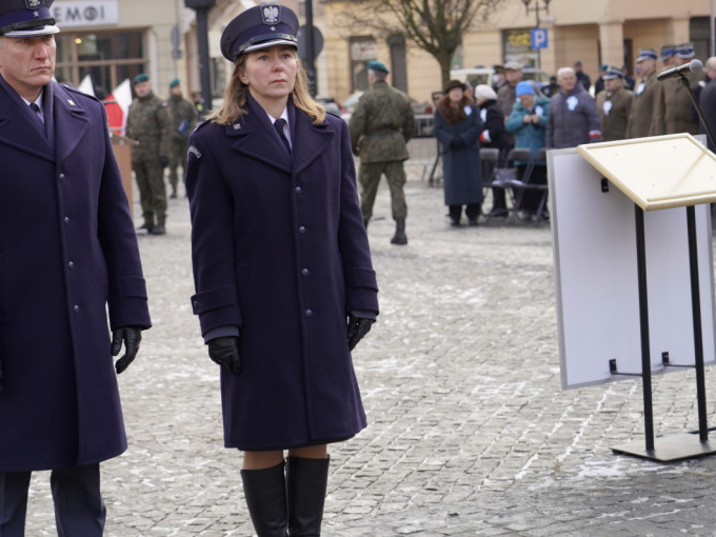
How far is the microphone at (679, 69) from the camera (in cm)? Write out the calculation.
Opposite edges: (657, 75), (703, 66)
Real size across the line of sight ~ 23.3 cm
Apparent size = sqrt((703 - 657)**2 + (75 - 66)**2) = 47 px
Focal length ~ 1420 px
Depth = focal length * real size / apparent size = 1420 * 23.3 / 47 = 704.0 cm
